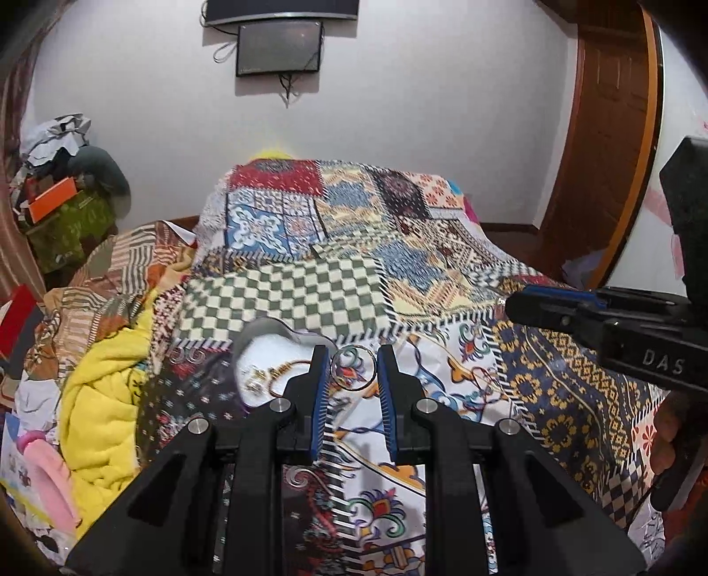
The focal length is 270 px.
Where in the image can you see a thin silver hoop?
[355, 386]

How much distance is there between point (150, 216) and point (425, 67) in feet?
5.782

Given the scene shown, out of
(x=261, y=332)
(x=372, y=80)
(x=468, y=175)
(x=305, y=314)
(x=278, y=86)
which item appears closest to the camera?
(x=261, y=332)

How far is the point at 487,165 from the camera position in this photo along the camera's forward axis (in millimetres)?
1573

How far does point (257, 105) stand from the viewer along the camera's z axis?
1057 mm

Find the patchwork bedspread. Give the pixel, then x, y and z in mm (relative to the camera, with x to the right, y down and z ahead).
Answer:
(398,275), at (53, -13, 339)

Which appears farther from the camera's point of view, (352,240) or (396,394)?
(352,240)

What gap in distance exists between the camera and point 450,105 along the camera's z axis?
4.141 ft

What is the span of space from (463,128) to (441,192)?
38.77 inches

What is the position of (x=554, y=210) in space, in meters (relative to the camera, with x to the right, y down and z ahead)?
(1.613, -0.603, 1.709)

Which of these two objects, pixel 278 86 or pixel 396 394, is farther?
pixel 278 86

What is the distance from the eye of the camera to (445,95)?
3.987ft

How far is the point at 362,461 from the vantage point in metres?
0.180

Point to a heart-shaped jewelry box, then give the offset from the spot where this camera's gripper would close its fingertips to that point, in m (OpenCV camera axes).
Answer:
(270, 354), offset (-0.079, 0.029, 0.108)

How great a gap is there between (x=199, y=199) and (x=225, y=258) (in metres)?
1.127

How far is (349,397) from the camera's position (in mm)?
234

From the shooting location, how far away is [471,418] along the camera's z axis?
0.717 ft

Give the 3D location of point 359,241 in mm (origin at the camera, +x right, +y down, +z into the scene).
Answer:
(8, -81, 495)

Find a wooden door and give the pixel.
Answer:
(610, 133)

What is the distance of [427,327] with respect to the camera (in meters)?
0.286

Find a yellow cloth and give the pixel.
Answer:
[101, 399]

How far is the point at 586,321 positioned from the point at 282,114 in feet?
4.691
